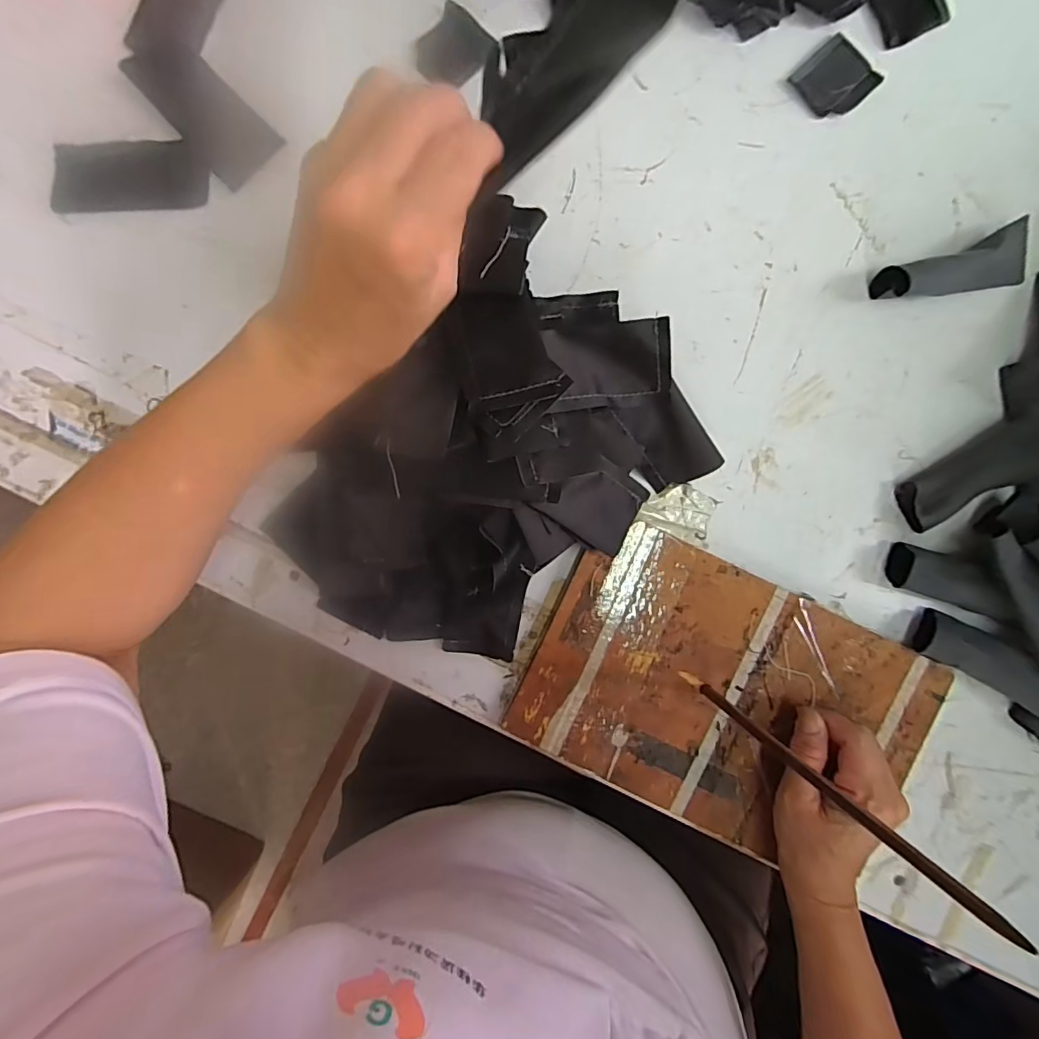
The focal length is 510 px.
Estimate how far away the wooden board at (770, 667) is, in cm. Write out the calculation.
Edge pixels: (555, 599), (907, 776)
True size ≈ 27.9 cm
Apparent size = √((907 − 555)² + (776 − 599)²) = 394 px
Distance = focal length × true size / apparent size = 510 × 27.9 / 394 = 36.1 cm
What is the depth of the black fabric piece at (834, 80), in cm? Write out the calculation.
Edge pixels: (806, 107), (861, 54)
True size ≈ 5.6 cm
Apparent size = √((861 − 806)² + (107 − 54)²) = 76 px
Distance = focal length × true size / apparent size = 510 × 5.6 / 76 = 37.6 cm
